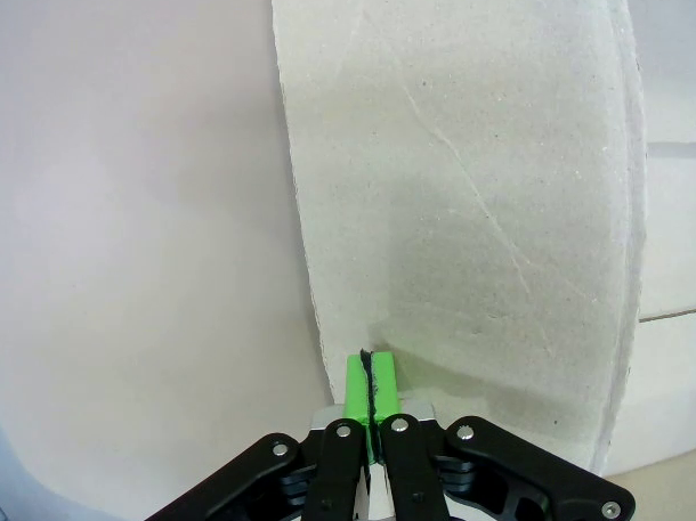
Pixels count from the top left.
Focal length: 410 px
Tell me whether the spot at pixel (108, 385) is closer to the camera than the spot at pixel (307, 254).
Answer:
No.
Please estimate how far the spot at pixel (307, 254) lies from the spot at pixel (174, 279). (Unit: m)
Answer:
0.080 m.
Could you estimate how far the spot at pixel (550, 336) is from the camera? (Unit: m)
Answer:
0.145 m.
I want to know how far the spot at pixel (322, 312) is from the spot at pixel (108, 385). (Unit: m)
Answer:
0.172 m.
Between the spot at pixel (273, 188) and the spot at pixel (308, 68), what's the distance? (Unit: m)
Answer:
0.059 m.
Pick the nearer of the spot at pixel (322, 312) and the spot at pixel (308, 68).
Answer:
The spot at pixel (308, 68).
Depth reading at the spot at pixel (273, 188)? (Unit: m)
Answer:
0.190 m.
For this image, determine the depth of the spot at pixel (174, 279). (Unit: m)
Answer:
0.212 m.
